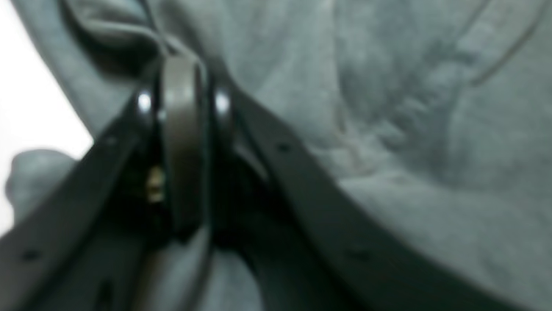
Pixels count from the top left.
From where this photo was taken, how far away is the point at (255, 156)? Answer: Maybe 3.3 inches.
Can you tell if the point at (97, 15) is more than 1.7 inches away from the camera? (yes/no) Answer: Yes.
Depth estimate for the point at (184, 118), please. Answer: It's about 3.5 inches away.
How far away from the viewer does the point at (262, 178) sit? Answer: I'd estimate 3.2 inches.
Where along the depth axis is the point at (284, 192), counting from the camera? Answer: 2.9 inches from the camera.
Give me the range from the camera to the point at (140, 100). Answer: 3.5 inches, roughly.
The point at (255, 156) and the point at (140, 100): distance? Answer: Roughly 1.2 inches in a straight line.
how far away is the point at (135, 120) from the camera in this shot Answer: About 3.4 inches.
